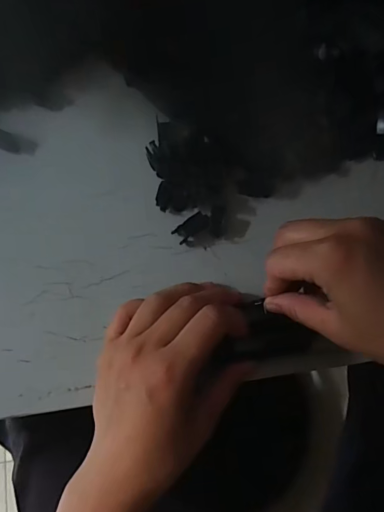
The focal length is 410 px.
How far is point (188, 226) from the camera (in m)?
0.288
